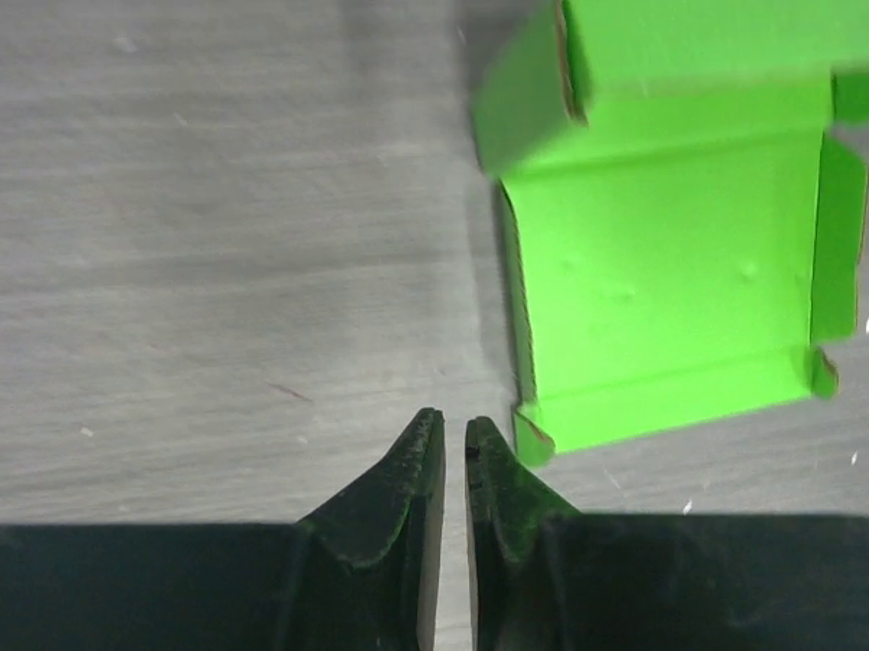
Operator: Horizontally speaking, would a leftward step take the gripper toward the paper box located at 630,192? Reply YES or NO.
Robot: NO
Operator: fingertips short of the paper box located at 630,192 after moving the gripper 20 cm forward? Reply YES or NO.
Robot: NO
